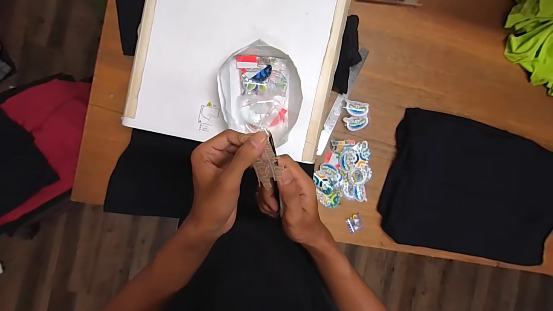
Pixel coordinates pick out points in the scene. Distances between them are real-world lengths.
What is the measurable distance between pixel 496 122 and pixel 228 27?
2.692ft

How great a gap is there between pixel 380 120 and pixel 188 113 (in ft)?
1.72

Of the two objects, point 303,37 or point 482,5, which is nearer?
point 303,37

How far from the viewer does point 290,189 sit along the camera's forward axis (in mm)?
296

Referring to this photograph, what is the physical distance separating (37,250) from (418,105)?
190.6cm

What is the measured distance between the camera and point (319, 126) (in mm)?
556

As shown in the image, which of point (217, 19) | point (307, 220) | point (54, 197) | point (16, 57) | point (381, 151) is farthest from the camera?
point (16, 57)

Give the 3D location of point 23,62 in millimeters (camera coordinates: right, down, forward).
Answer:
(-1325, -488, 1352)

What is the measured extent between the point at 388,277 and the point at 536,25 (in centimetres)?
144.3

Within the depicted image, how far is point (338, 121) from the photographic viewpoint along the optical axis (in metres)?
0.72

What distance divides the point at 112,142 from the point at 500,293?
2325 mm

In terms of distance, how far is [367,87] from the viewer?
28.88 inches

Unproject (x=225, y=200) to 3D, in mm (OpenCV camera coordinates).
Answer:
(-55, 48, 275)

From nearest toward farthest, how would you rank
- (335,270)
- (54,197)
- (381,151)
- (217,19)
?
1. (335,270)
2. (217,19)
3. (381,151)
4. (54,197)

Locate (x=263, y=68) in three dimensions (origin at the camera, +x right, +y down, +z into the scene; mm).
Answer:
(-26, -174, 513)

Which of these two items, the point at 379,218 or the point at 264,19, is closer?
the point at 264,19

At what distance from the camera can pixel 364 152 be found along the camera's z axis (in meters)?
0.73

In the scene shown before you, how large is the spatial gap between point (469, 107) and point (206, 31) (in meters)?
0.76

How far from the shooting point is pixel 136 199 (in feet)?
2.03

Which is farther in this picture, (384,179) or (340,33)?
(384,179)

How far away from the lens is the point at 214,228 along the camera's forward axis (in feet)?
0.97

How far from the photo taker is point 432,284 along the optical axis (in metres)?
1.67

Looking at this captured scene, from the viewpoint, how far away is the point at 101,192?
2.164ft
